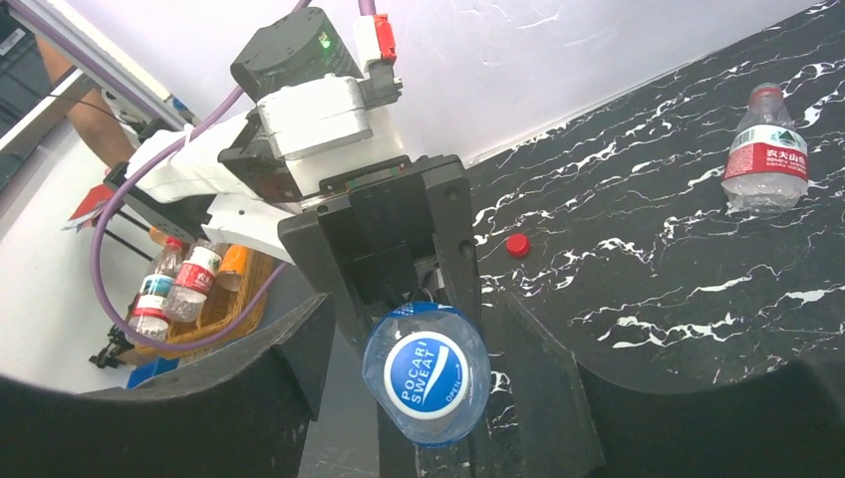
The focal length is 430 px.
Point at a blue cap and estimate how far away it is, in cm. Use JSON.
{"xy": [426, 377], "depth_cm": 15.5}
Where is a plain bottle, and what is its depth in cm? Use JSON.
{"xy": [197, 271], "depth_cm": 78.2}
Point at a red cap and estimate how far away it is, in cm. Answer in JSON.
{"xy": [517, 244], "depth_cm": 60.4}
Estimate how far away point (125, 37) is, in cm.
60.4
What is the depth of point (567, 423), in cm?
8.0
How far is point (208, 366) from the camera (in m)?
0.082
